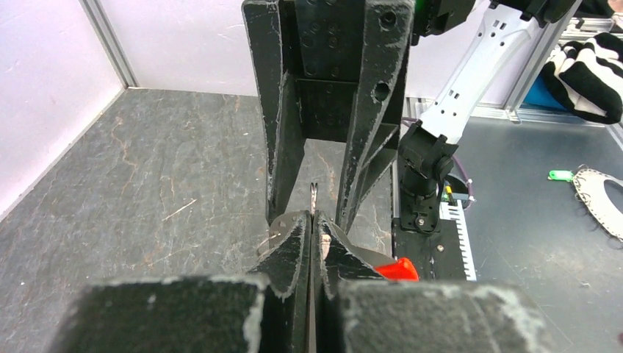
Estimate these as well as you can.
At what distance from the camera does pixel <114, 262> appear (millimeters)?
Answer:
The depth is 519 mm.
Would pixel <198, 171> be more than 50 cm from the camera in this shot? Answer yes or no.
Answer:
Yes.
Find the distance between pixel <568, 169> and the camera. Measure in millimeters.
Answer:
About 655 mm from the camera.
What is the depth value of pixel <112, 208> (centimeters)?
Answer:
I'd say 58.9 cm.
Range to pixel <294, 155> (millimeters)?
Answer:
197 mm.
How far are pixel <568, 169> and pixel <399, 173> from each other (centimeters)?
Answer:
Around 36.1 cm.
